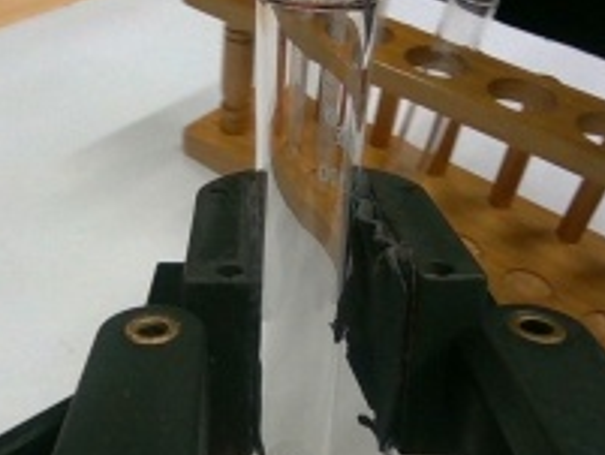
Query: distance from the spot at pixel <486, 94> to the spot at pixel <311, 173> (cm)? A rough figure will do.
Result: 15
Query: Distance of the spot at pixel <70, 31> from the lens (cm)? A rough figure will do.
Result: 39
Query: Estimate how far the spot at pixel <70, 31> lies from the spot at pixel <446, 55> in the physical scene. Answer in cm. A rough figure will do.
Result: 26
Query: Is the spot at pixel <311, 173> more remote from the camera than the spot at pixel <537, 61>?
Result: no
